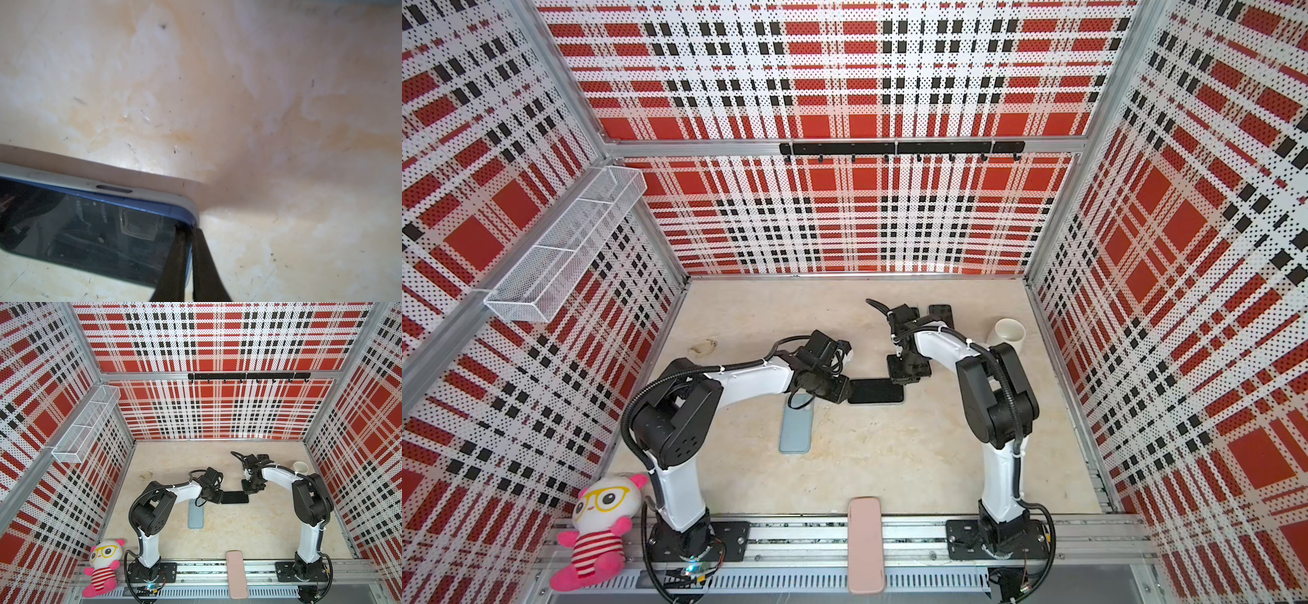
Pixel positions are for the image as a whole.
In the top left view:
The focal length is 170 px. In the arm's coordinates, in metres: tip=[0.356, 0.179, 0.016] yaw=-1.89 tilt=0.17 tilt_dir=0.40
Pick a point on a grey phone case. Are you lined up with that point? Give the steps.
Grey phone case: pixel (49, 176)
Spot straight below the gripper: (189, 220)
Error right in the picture ≈ -0.084 m
Error up in the picture ≈ 0.029 m
Picture right, in the arm's axes = (cos(yaw), sin(yaw)) = (cos(-1.89), sin(-1.89)) = (-0.314, -0.949)
Picture up, in the arm's axes = (-sin(yaw), cos(yaw)) = (0.949, -0.314)
Move = error right × picture right + error up × picture up = -0.084 × (-0.314, -0.949) + 0.029 × (0.949, -0.314) = (0.054, 0.071) m
Goal = tip + move = (0.356, 0.179) + (0.054, 0.071) = (0.410, 0.250) m
Length of the move = √(0.054² + 0.071²) = 0.089 m
Lined up (within 0.02 m)? 0.089 ≥ 0.02, so no
